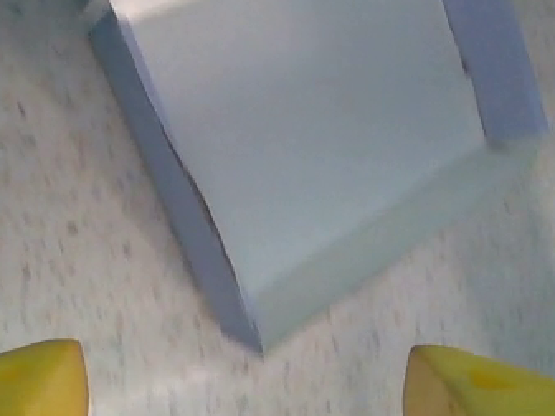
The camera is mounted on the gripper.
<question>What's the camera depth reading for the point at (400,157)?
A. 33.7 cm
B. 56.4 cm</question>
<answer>A</answer>
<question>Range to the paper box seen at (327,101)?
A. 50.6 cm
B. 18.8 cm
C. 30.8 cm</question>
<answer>C</answer>
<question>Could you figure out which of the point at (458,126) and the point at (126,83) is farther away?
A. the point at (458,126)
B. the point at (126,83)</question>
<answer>A</answer>
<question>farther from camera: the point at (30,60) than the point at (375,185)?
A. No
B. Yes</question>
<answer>A</answer>
